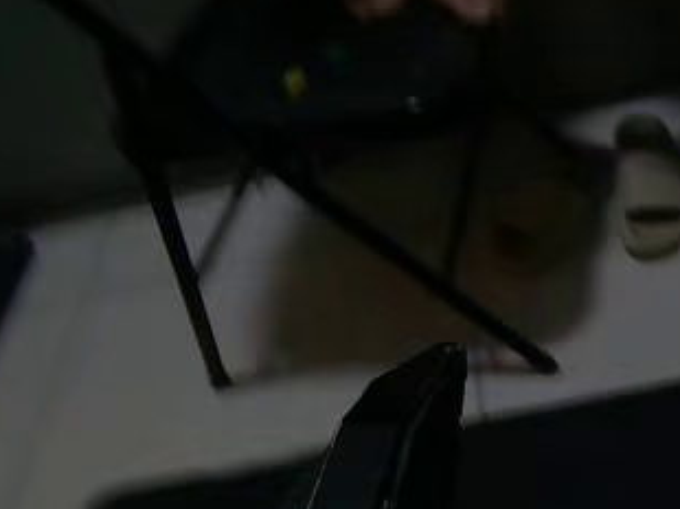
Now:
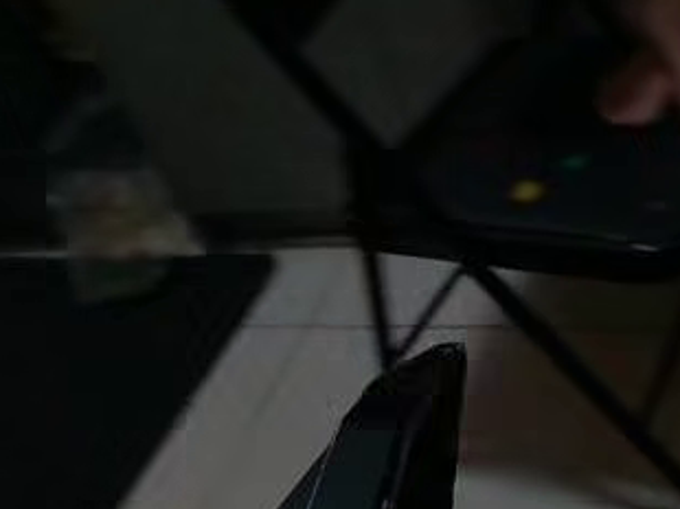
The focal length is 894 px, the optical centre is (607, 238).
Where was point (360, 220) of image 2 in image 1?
[133, 135]
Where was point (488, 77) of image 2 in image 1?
out of view
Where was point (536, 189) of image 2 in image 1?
[304, 77]
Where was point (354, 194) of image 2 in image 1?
[121, 109]
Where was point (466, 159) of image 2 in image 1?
[226, 67]
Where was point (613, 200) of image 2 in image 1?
[376, 76]
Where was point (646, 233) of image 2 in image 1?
[412, 96]
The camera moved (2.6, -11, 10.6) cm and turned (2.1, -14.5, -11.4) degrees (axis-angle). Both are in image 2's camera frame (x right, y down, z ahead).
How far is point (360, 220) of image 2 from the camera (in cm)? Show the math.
Same point in image 1: (133, 135)
Lens distortion: small
Corrected for the turn = (133, 135) rotated by (-2.1, 14.5, 11.4) degrees = (417, 114)
Disparity in y = 114 − 220 = -106 px
Pixels from centre = 114 − 238 = -124 px
Depth = (focal length × move down − pixels from centre × move ahead) ÷ disparity = (894 × (-11) − (-124) × 10.6) ÷ (-106) = (-9834 − (-1314.4)) ÷ (-106) = -8519.6 ÷ (-106) = 80.4 cm
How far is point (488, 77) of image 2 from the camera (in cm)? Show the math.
Same point in image 1: out of view, so can't triangulate
Depth ≈ 96.2 cm
